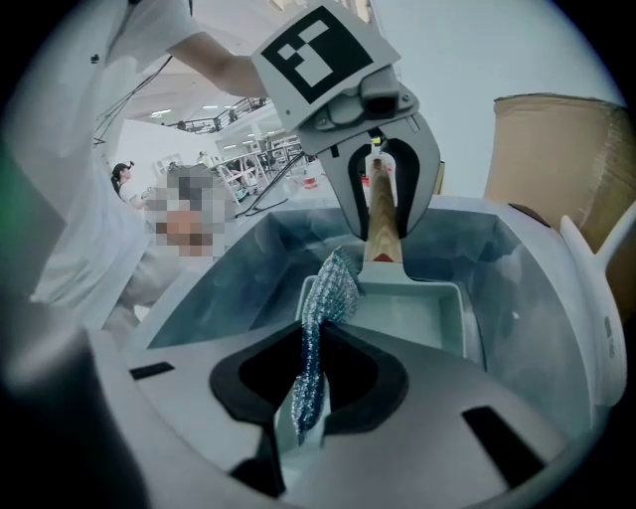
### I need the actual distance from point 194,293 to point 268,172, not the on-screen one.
348.0 cm

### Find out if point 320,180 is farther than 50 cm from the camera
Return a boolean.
true

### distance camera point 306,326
Close to 10.1 cm.

